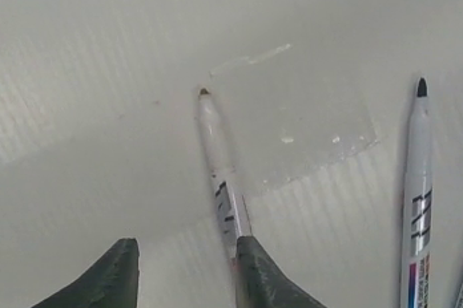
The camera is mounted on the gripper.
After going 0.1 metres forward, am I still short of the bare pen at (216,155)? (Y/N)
N.
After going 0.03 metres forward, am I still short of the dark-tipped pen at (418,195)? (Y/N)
Y.
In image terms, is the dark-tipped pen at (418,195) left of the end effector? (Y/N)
N.
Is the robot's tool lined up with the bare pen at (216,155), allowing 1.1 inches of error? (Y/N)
Y.
